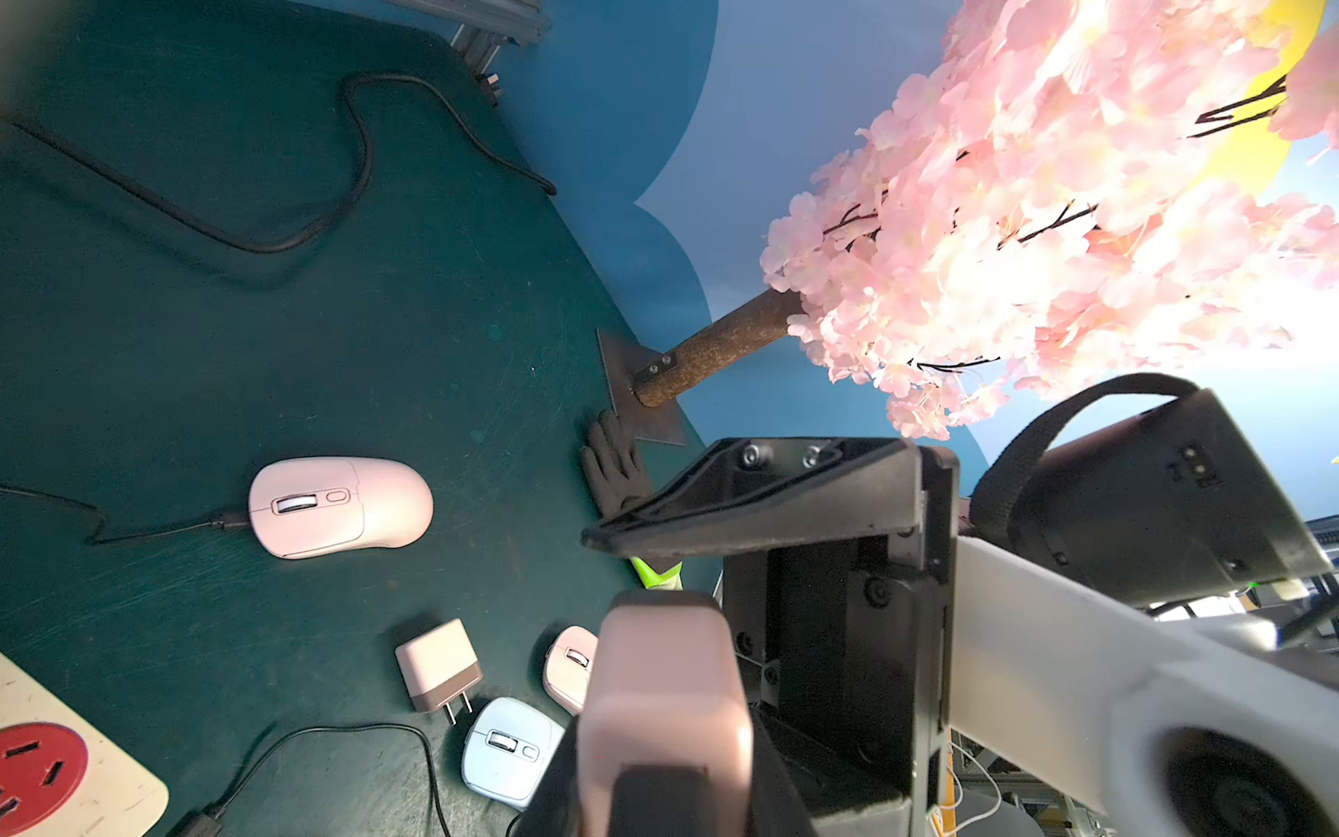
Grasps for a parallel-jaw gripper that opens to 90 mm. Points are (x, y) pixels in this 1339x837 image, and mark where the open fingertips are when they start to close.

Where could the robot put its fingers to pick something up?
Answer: [[338, 448], [351, 570]]

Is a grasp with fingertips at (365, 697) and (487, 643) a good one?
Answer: Yes

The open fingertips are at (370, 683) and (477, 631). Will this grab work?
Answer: Yes

